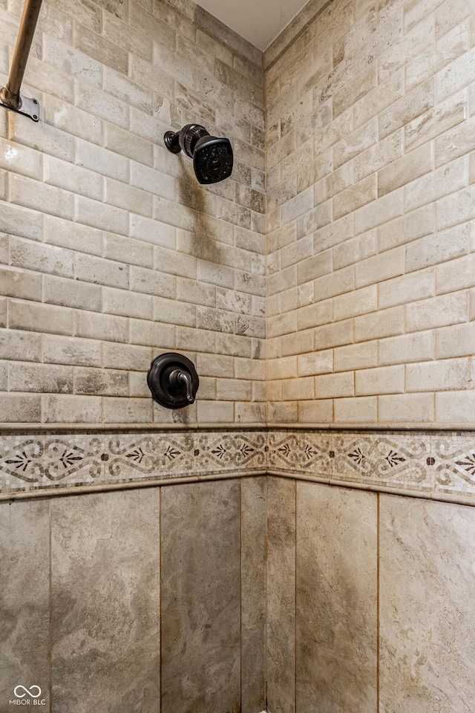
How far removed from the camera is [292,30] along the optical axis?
64.2 inches

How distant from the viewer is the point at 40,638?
3.64 ft

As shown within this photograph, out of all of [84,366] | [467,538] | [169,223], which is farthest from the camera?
[169,223]

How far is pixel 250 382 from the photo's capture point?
161cm

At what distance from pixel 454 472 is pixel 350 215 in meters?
0.84

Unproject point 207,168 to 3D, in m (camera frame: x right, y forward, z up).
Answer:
(-0.09, 1.32, 0.59)

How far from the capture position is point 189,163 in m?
1.50

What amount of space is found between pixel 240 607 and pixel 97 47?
194 centimetres

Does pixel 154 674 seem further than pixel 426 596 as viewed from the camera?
Yes

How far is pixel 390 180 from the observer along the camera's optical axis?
126 centimetres

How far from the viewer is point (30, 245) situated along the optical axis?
115 centimetres

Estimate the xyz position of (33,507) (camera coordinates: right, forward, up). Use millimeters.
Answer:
(-545, 1114, -404)

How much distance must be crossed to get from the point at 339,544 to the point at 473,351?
2.39 feet

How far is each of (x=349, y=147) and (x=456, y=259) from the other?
1.89 feet

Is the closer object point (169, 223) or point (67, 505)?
point (67, 505)

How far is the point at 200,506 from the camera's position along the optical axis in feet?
4.71

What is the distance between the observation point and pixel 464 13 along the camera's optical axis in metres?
1.09

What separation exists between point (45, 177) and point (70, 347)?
488mm

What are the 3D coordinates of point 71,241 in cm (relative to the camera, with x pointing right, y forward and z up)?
(-49, 122, 34)

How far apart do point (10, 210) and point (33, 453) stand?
657mm

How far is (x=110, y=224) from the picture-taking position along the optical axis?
4.27 ft

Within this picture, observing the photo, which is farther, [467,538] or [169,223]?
[169,223]

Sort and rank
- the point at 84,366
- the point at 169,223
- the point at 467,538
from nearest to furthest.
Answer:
the point at 467,538, the point at 84,366, the point at 169,223
